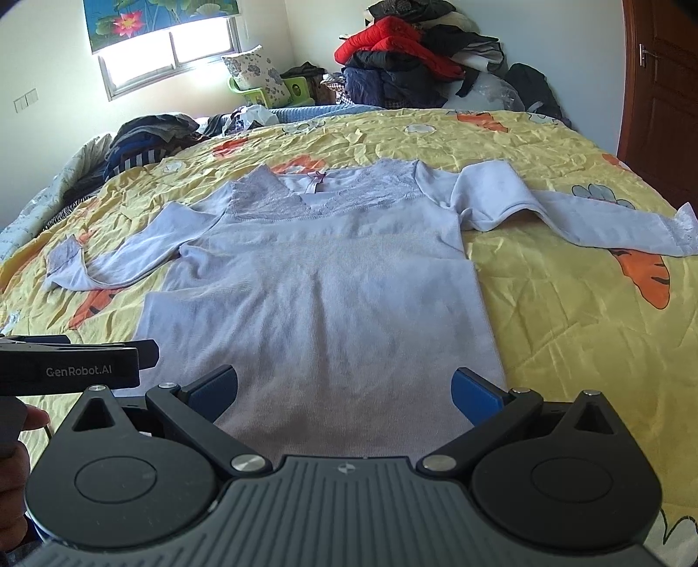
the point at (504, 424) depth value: 6.8 centimetres.
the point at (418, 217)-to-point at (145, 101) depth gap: 131.2 centimetres.
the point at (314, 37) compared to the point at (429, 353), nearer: The point at (429, 353).
